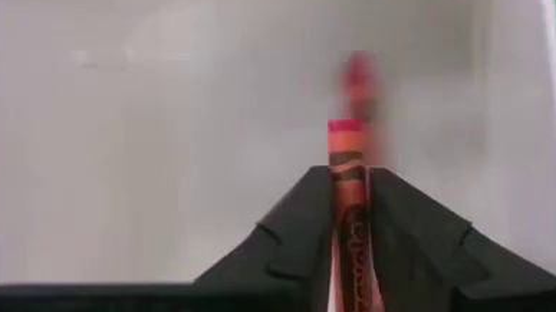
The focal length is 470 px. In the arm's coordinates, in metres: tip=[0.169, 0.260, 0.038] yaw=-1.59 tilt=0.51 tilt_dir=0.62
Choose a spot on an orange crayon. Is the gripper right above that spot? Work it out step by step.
Orange crayon: at (344, 137)
Going straight down, the gripper lands at: (379, 173)
Offset right in the picture ~ 0.001 m
Offset up in the picture ~ 0.012 m
Picture right, in the arm's axes = (cos(yaw), sin(yaw)) = (cos(-1.59), sin(-1.59)) = (-0.019, -1.000)
Picture up, in the arm's axes = (-sin(yaw), cos(yaw)) = (1.000, -0.019)
Move = offset right * picture right + offset up * picture up = 0.001 * (-0.019, -1.000) + 0.012 * (1.000, -0.019) = (0.012, -0.001) m
Goal = tip + move = (0.169, 0.260) + (0.012, -0.001) = (0.181, 0.259) m
Length of the move = sqrt(0.012**2 + (-0.001)**2) = 0.012 m
Lined up (within 0.02 m)? 0.012 < 0.02, so yes
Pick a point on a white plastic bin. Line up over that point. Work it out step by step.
White plastic bin: at (150, 154)
Going straight down, the gripper lands at: (379, 173)
Offset right in the picture ~ -0.076 m
Offset up in the picture ~ 0.006 m
Picture right, in the arm's axes = (cos(yaw), sin(yaw)) = (cos(-1.59), sin(-1.59)) = (-0.019, -1.000)
Picture up, in the arm's axes = (-sin(yaw), cos(yaw)) = (1.000, -0.019)
Move = offset right * picture right + offset up * picture up = -0.076 * (-0.019, -1.000) + 0.006 * (1.000, -0.019) = (0.007, 0.076) m
Goal = tip + move = (0.169, 0.260) + (0.007, 0.076) = (0.176, 0.336) m
Length of the move = sqrt(0.007**2 + 0.076**2) = 0.076 m
Lined up before moving (within 0.02 m)? 0.076 >= 0.02, so no
